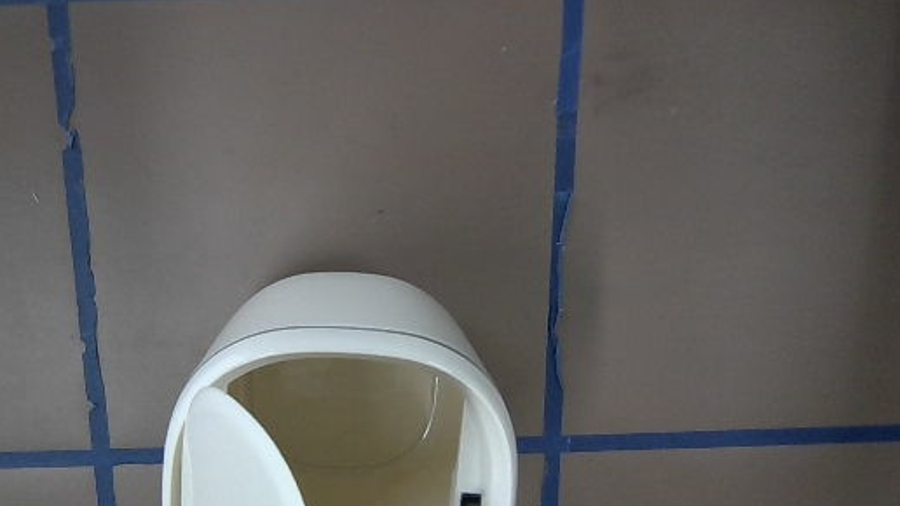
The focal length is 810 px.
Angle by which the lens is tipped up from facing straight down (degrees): 15
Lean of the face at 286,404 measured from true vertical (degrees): 88
